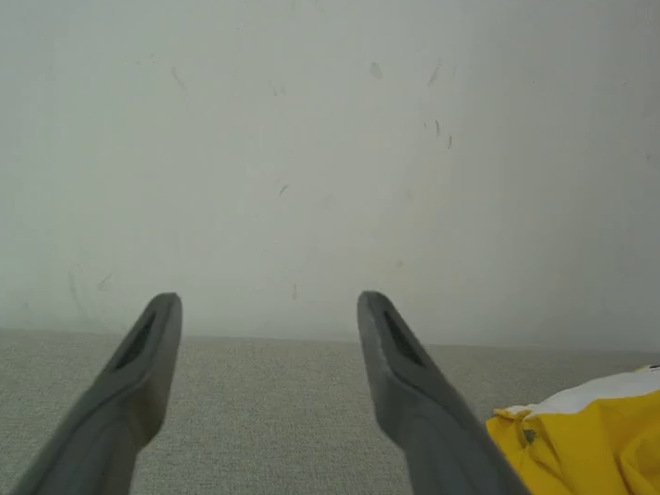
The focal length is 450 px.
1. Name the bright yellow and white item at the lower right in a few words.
A crumpled piece of fabric
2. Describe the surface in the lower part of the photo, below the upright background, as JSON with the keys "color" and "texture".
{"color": "grey", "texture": "fine and speckled"}
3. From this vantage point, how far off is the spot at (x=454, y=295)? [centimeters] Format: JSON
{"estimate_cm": 59.9}
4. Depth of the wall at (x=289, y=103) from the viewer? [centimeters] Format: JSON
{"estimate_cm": 47.7}
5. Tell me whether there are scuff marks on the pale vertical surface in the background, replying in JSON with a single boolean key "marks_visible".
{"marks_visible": true}
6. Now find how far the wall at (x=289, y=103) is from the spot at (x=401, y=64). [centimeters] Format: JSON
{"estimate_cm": 12.3}
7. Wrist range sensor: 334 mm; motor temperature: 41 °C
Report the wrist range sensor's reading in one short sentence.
The wrist range sensor reads 334 mm.
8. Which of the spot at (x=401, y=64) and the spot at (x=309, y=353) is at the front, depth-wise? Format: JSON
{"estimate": "spot at (x=309, y=353)"}
